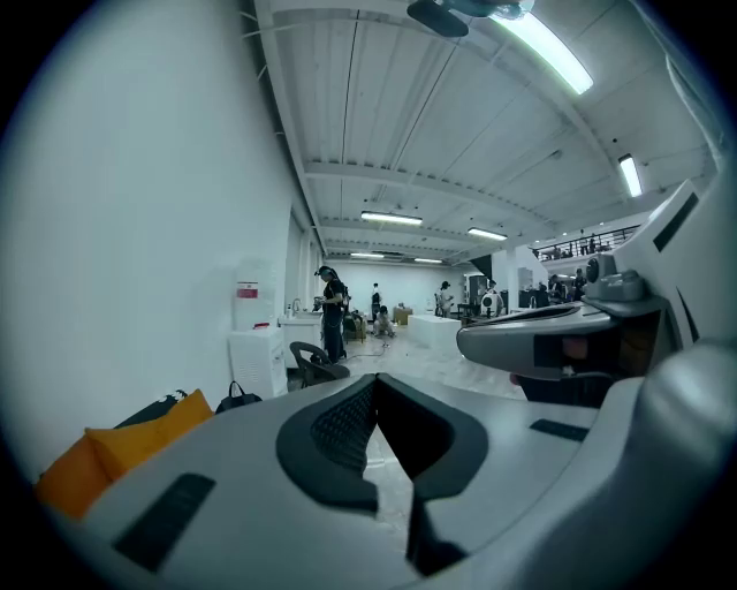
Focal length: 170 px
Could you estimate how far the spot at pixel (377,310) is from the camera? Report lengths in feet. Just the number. 15.1
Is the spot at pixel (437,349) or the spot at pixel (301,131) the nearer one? spot at pixel (301,131)
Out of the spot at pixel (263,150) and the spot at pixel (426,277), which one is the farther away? spot at pixel (426,277)
